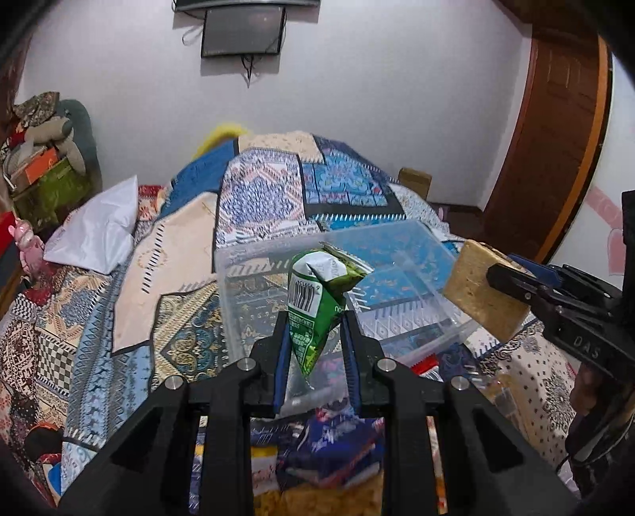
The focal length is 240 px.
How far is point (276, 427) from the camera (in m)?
0.176
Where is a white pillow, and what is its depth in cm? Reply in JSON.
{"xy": [113, 210], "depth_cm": 57.4}
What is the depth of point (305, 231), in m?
0.374
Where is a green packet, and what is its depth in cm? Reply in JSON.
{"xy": [320, 274], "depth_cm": 10.3}
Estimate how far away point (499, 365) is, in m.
0.219
